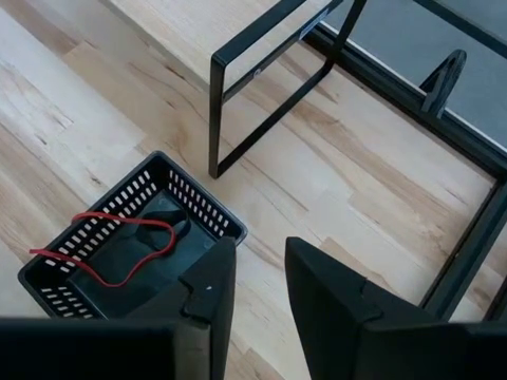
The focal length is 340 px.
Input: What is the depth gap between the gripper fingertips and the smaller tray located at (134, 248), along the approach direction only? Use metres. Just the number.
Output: 0.19
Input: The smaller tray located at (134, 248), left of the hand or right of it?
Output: left
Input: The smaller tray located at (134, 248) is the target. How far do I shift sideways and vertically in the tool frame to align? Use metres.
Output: 0.10 to the left / 0.11 down
